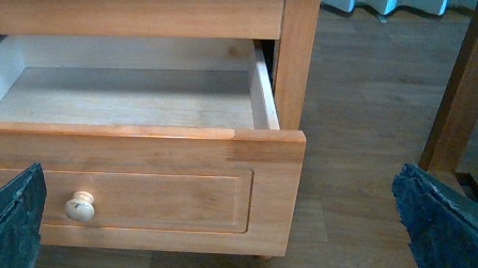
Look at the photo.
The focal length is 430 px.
up or down in the cam view to aim at the drawer knob Answer: down
Give the along-axis distance from the fingertip plane to the drawer knob. Answer: ~179 mm
Side offset from my fingertips to the drawer knob? Answer: left by 93 mm
